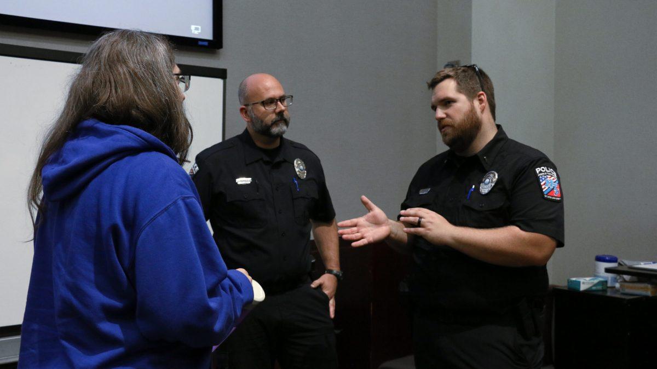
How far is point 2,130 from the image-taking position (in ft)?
7.54

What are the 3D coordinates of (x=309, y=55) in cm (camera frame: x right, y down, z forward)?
(-11, -76, 326)

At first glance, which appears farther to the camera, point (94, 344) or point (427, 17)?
point (427, 17)

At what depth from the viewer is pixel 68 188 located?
0.98 m

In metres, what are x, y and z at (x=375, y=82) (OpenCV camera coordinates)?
(0.30, -0.65, 3.53)

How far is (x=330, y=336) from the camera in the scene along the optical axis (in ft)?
7.71

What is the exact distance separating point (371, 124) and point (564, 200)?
1.42 m

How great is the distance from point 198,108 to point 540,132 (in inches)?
92.1

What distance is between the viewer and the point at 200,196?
2240 millimetres

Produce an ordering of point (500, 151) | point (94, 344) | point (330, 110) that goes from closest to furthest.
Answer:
point (94, 344) → point (500, 151) → point (330, 110)

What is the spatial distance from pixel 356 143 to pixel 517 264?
1837 mm

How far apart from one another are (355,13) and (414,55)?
1.74 feet

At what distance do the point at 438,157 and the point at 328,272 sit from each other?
0.73 m

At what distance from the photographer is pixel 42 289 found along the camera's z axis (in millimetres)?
1042

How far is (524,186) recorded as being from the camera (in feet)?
5.84

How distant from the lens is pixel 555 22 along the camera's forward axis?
384 centimetres

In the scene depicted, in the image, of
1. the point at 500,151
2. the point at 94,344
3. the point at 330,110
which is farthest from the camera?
the point at 330,110

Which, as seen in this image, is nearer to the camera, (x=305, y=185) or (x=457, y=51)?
(x=305, y=185)

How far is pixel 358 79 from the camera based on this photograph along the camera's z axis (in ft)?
11.3

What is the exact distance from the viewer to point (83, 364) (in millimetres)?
938

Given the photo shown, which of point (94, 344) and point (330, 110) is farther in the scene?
point (330, 110)

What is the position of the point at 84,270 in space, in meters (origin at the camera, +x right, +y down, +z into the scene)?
(-0.42, 0.15, 0.96)

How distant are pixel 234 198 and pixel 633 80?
259 cm
